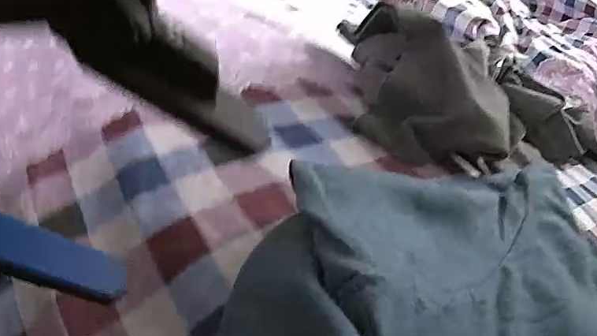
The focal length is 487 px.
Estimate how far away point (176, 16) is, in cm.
35.8
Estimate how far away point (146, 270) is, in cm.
19.1
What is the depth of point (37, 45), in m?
0.291
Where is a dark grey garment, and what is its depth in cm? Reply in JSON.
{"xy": [434, 94], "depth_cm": 30.7}
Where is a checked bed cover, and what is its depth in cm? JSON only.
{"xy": [102, 315], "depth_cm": 17.7}
